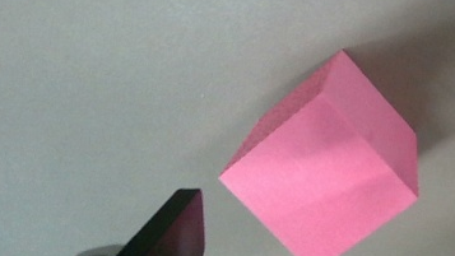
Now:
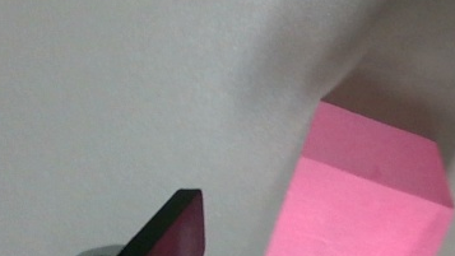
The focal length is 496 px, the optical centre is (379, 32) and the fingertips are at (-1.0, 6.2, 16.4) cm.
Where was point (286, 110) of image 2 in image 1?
[308, 41]
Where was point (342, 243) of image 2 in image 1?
[313, 178]
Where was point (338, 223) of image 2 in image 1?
[320, 160]
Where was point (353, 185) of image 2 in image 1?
[350, 137]
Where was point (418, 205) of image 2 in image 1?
[391, 179]
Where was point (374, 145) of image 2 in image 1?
[373, 111]
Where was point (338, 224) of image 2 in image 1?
[319, 161]
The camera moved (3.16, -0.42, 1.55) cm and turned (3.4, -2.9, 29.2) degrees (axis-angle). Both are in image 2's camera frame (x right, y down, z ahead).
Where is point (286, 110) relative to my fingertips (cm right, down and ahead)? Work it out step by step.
Match in image 1: (308, 41)
Lens distortion: small
With the camera's turn undone = (308, 41) rotated by (-3.4, 2.9, -29.2) degrees = (353, 96)
Parallax in x = 353 - 286 = 67 px
Pixels from centre = 353 - 379 = -26 px
Depth = (focal length · move right - pixels from centre · move ahead) / parallax = (496 · 3.16 - (-26) · 1.55) / 67 = (1567.36 - (-40.3)) / 67 = 1607.66 / 67 = 24.0 cm
Right of the camera = (x - centre x) · depth / focal length = (286 - 379) · 24.0 / 496 = -4.5 cm
Down from the camera = (y - centre y) · depth / focal length = (110 - 32) · 24.0 / 496 = 3.8 cm
Offset = (right, down, depth) - fingertips = (-4.5, 3.8, 24.0) - (-1.0, 6.2, 16.4) = (-3.5, -2.4, 7.6) cm
Between the fingers? no
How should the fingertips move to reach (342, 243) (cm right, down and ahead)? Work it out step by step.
Match in image 1: (313, 178)
Lens distortion: small
With the camera's turn undone = (313, 178) rotated by (-3.4, 2.9, -29.2) degrees = (425, 217)
Parallax in x = 425 - 342 = 83 px
Pixels from centre = 425 - 379 = 46 px
Depth = (focal length · move right - pixels from centre · move ahead) / parallax = (496 · 3.16 - 46 · 1.55) / 83 = (1567.36 - 71.3) / 83 = 1496.06 / 83 = 18.0 cm
Right of the camera = (x - centre x) · depth / focal length = (342 - 379) · 18.0 / 496 = -1.3 cm
Down from the camera = (y - centre y) · depth / focal length = (243 - 32) · 18.0 / 496 = 7.7 cm
Offset = (right, down, depth) - fingertips = (-1.3, 7.7, 18.0) - (-1.0, 6.2, 16.4) = (-0.3, 1.5, 1.6) cm
Between the fingers? no
